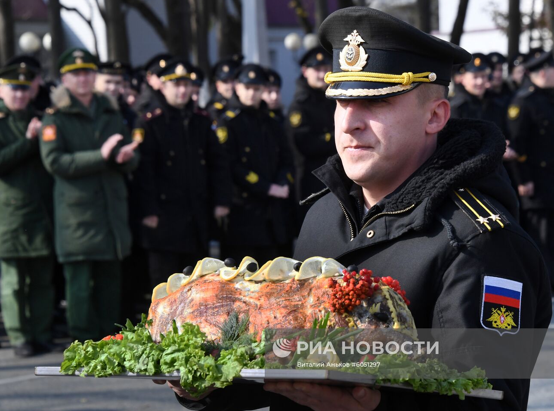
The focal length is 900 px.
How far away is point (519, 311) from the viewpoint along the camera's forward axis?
2265 mm

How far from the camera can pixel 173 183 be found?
8.16 meters

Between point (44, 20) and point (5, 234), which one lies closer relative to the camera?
point (5, 234)

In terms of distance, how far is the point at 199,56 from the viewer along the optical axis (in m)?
19.0

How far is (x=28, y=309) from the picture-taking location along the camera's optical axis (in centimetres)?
791

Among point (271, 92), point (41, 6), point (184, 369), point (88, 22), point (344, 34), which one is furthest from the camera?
point (41, 6)

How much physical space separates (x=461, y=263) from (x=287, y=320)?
48 cm

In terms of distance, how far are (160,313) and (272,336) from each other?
380 millimetres

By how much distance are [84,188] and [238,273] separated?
5.40 metres

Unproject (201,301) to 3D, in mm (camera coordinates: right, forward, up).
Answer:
(-188, 2255, -238)

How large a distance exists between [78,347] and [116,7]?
13729 millimetres

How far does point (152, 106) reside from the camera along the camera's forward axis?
8338 millimetres

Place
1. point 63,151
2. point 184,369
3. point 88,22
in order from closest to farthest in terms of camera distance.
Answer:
point 184,369 < point 63,151 < point 88,22

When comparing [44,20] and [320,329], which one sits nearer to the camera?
[320,329]

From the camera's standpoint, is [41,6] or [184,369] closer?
[184,369]

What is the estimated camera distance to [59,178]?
24.6ft

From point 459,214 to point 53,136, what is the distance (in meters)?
5.53

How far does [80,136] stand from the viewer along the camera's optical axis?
753 centimetres

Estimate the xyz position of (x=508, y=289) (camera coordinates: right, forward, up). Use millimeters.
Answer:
(574, 2240, -208)

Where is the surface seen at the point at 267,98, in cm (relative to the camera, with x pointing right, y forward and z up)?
(-13, 1161, 137)

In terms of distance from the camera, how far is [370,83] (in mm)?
2388

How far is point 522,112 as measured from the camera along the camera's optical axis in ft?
34.8

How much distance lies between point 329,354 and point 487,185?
2.43 ft
